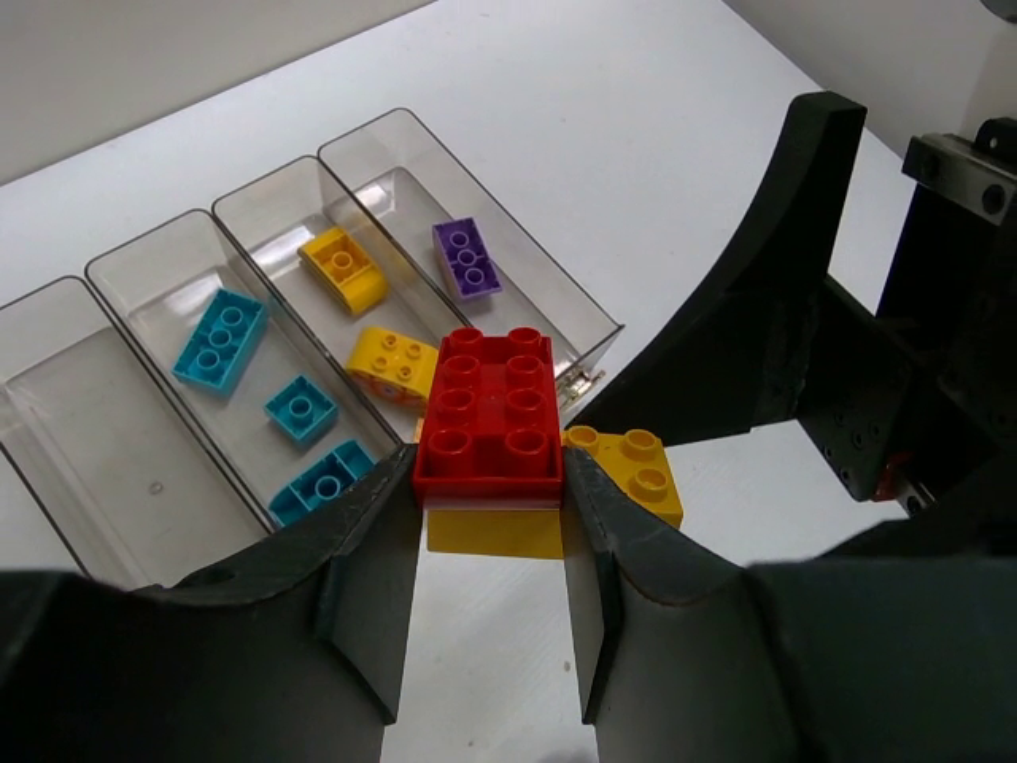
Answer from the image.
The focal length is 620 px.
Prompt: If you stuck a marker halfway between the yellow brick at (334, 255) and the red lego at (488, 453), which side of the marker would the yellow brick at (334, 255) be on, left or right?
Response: Left.

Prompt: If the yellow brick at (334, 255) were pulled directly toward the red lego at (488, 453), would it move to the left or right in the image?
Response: Right.

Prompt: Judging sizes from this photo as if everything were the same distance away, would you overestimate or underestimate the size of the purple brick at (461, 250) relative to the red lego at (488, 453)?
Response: Underestimate.

